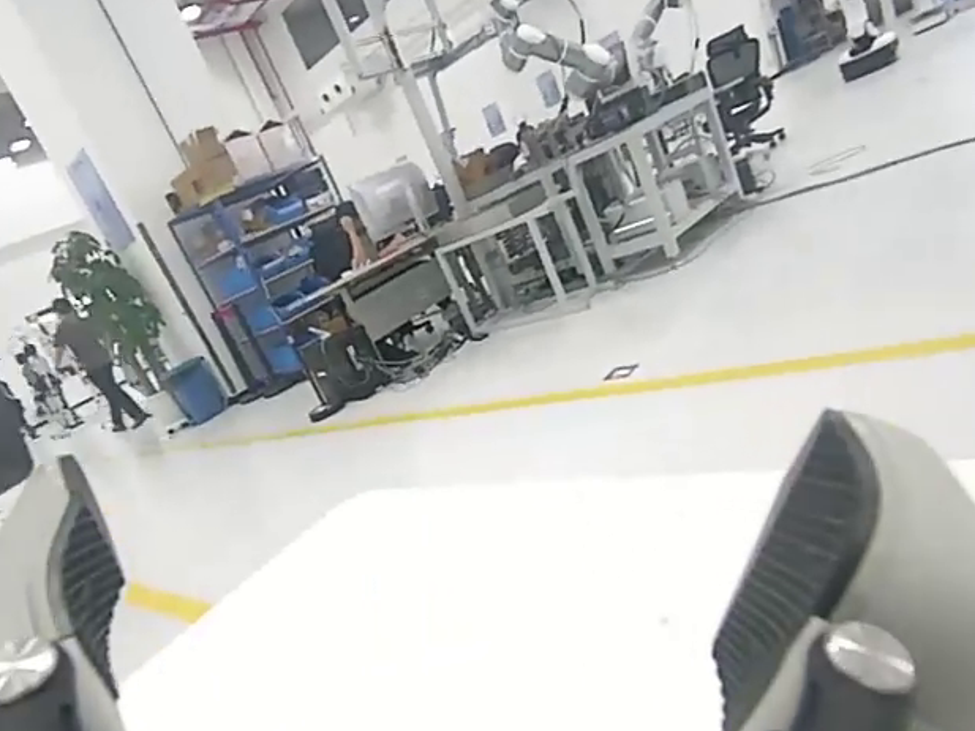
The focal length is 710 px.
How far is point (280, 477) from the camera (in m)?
3.58
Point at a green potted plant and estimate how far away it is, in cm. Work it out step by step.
Position in the image: (87, 270)
Endpoints: (61, 240), (165, 366)
Size in the image = √((165 − 61)² + (366 − 240)²) = 163 px
Real size ≈ 133.5 cm
Distance from the camera = focal length × real size / size in the image = 710 × 133.5 / 163 = 581.5 cm
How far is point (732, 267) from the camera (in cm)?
346.4
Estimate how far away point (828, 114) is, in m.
5.82
